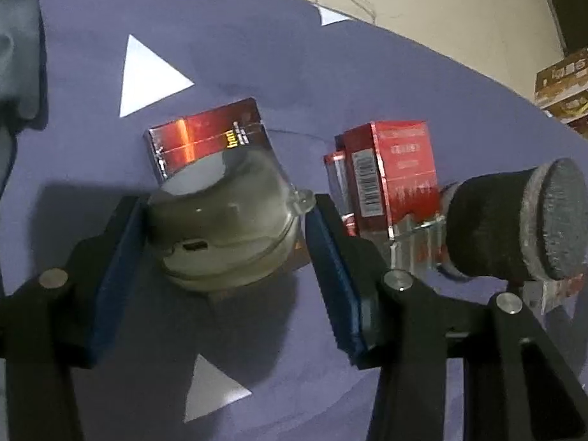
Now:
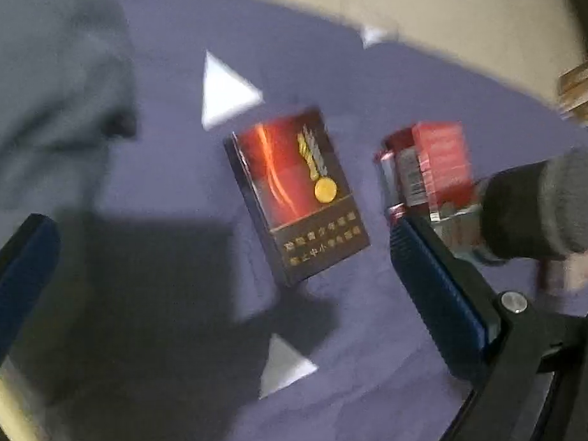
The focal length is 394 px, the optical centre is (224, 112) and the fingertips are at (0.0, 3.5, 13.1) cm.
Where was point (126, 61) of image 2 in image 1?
[23, 42]
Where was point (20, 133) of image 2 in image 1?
out of view
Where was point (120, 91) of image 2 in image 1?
[9, 76]
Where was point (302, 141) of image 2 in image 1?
[232, 139]
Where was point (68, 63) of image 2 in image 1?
out of view
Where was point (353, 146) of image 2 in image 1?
[299, 146]
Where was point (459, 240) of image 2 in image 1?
[421, 257]
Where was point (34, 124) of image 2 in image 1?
out of view
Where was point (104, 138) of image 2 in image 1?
[7, 129]
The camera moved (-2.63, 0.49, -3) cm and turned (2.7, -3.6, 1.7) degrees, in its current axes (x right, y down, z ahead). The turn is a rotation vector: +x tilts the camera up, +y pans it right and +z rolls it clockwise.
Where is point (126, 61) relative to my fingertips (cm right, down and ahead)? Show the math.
Same point in image 1: (23, 42)
Lens distortion: too large to triangulate
Depth by eye ≈ 17.1 cm
Right of the camera ≈ -4.4 cm
Down from the camera ≈ -2.3 cm
Offset = (right, down, depth) − fingertips = (-4.4, -2.3, 17.1) − (0.0, 3.5, 13.1) = (-4.4, -5.8, 4.0) cm
Between the fingers? no
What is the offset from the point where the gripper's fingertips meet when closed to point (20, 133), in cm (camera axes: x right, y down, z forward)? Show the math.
Same point in image 1: out of view, so can't triangulate
Depth by eye ≈ 15.2 cm
Right of the camera ≈ -8.7 cm
Down from the camera ≈ 0.9 cm
Offset = (right, down, depth) − fingertips = (-8.7, 0.9, 15.2) − (0.0, 3.5, 13.1) = (-8.7, -2.6, 2.1) cm
Between the fingers? no
